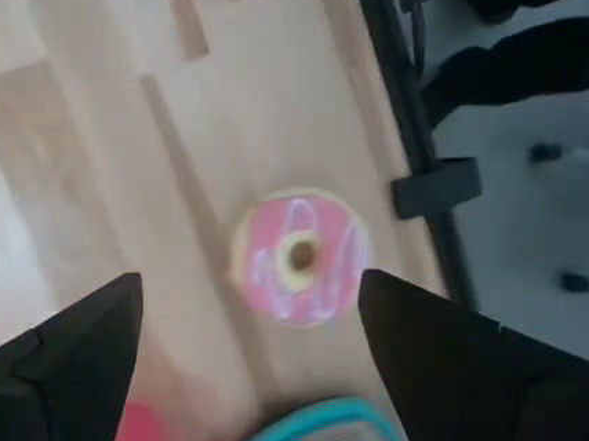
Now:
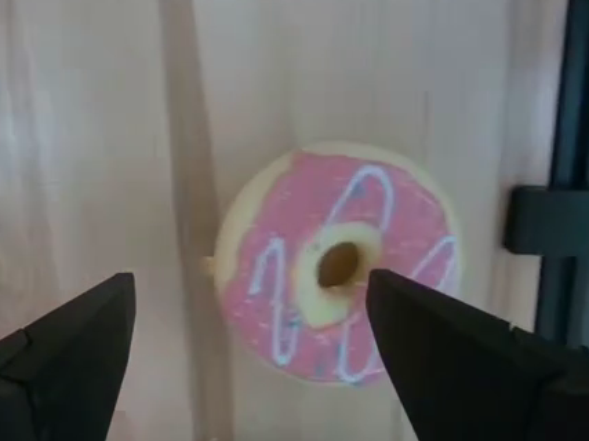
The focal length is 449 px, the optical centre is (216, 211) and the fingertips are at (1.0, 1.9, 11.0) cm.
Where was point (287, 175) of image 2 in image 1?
[257, 215]
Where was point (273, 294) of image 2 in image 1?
[268, 280]
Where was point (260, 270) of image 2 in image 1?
[257, 269]
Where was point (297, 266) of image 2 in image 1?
[277, 261]
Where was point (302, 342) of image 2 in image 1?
[293, 303]
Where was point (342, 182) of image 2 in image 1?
[286, 211]
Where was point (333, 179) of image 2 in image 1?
[280, 211]
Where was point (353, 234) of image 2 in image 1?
[301, 237]
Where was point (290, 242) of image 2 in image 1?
[269, 249]
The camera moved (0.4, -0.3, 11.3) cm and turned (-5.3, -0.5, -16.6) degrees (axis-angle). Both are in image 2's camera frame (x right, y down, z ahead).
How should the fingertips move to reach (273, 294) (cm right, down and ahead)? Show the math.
Same point in image 1: (268, 280)
Lens distortion: small
Corrected for the turn = (268, 280) rotated by (5.3, 0.5, 16.6) degrees = (256, 251)
Disparity in y = 251 − 294 = -43 px
Pixels from centre = 251 − 211 = 40 px
Depth = (focal length × move down − pixels from centre × move ahead) ÷ disparity = (449 × (-0.3) − 40 × 11.3) ÷ (-43) = (-134.7 − 452) ÷ (-43) = -586.7 ÷ (-43) = 13.6 cm
Right of the camera = (x − centre x) × depth ÷ focal length = (273 − 216) × 13.6 ÷ 449 = 1.7 cm
Down from the camera = (y − centre y) × depth ÷ focal length = (294 − 211) × 13.6 ÷ 449 = 2.5 cm
From the fingertips = (right, down, depth) − fingertips = (1.7, 2.5, 13.6) − (1.0, 1.9, 11.0) = (0.7, 0.6, 2.6) cm
Between the fingers? no
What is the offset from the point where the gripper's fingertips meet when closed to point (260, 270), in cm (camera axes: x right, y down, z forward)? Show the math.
Same point in image 1: (257, 269)
Lens distortion: small
Corrected for the turn = (257, 269) rotated by (5.3, 0.5, 16.6) degrees = (248, 238)
Disparity in y = 238 − 270 = -32 px
Pixels from centre = 238 − 211 = 27 px
Depth = (focal length × move down − pixels from centre × move ahead) ÷ disparity = (449 × (-0.3) − 27 × 11.3) ÷ (-32) = (-134.7 − 305.1) ÷ (-32) = -439.8 ÷ (-32) = 13.7 cm
Right of the camera = (x − centre x) × depth ÷ focal length = (260 − 216) × 13.7 ÷ 449 = 1.3 cm
Down from the camera = (y − centre y) × depth ÷ focal length = (270 − 211) × 13.7 ÷ 449 = 1.8 cm
From the fingertips = (right, down, depth) − fingertips = (1.3, 1.8, 13.7) − (1.0, 1.9, 11.0) = (0.3, -0.1, 2.7) cm
Between the fingers? no
